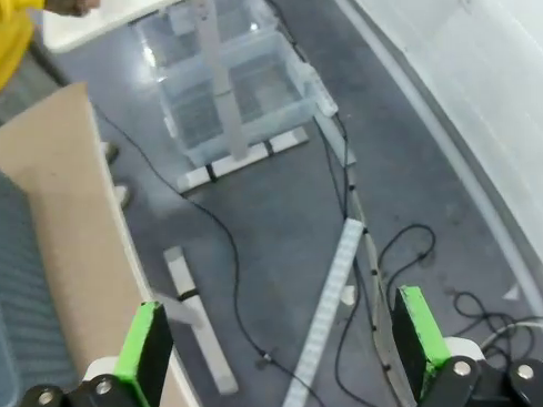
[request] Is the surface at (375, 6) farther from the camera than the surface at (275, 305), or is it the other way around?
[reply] The surface at (375, 6)
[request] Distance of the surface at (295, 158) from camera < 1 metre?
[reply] No
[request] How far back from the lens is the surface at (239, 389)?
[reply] 1.18 metres
